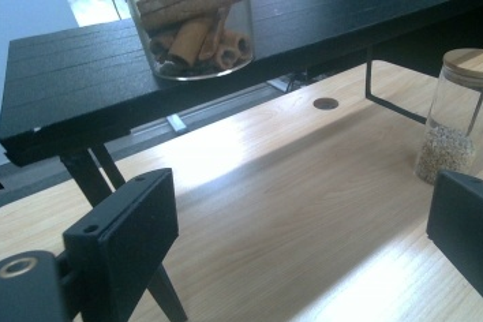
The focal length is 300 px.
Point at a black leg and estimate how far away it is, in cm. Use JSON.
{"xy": [161, 289], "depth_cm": 22.7}
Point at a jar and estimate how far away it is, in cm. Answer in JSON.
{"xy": [195, 32], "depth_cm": 14.5}
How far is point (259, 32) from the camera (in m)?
0.223
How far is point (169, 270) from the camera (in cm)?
31.5
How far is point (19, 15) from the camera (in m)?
1.200
